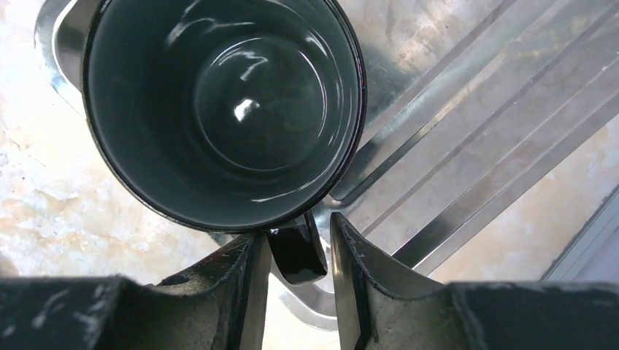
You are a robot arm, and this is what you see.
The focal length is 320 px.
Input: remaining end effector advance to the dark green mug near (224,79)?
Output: 5.5 centimeters
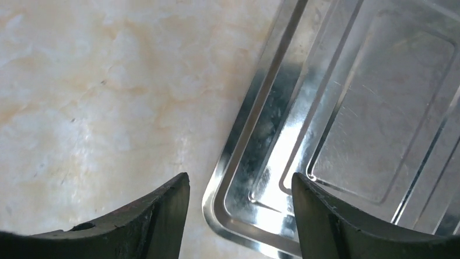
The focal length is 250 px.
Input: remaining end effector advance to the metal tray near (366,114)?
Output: 9.9 centimeters
